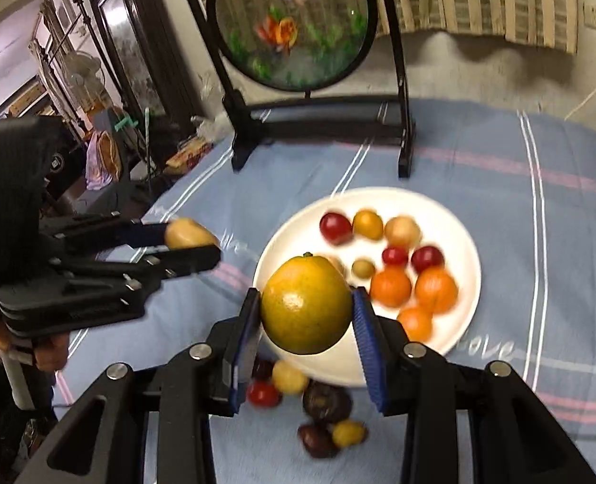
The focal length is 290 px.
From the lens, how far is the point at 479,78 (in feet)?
2.525

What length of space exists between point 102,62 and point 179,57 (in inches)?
29.94

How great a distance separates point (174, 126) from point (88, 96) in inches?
68.47

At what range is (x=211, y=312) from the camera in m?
0.370

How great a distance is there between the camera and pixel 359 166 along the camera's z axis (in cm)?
48.1

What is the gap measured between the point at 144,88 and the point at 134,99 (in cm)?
20.3

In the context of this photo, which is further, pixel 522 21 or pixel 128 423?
pixel 522 21

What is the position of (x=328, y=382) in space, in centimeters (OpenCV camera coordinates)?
(2.8, 13.6, 25.8)

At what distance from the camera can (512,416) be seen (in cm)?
4.7

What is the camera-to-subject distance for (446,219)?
32.0 centimetres

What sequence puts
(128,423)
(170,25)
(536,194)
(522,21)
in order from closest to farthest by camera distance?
(128,423) < (536,194) < (522,21) < (170,25)

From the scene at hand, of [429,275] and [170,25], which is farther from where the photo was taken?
[170,25]

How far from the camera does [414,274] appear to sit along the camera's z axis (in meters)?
0.308

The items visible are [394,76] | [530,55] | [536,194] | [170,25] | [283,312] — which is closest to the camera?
[283,312]

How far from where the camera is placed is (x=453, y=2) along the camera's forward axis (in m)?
0.546

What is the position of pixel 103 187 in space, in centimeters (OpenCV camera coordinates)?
(-138.1, -35.7, 171.4)

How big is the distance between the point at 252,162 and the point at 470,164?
41.5cm

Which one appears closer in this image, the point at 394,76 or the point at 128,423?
the point at 128,423

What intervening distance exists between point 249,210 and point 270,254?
0.138 m

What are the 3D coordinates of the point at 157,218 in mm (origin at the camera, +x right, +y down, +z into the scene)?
(-280, -43, 533)

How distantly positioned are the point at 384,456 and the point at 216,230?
1.329 ft

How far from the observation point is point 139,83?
1.400 metres

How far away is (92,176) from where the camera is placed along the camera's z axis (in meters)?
1.803
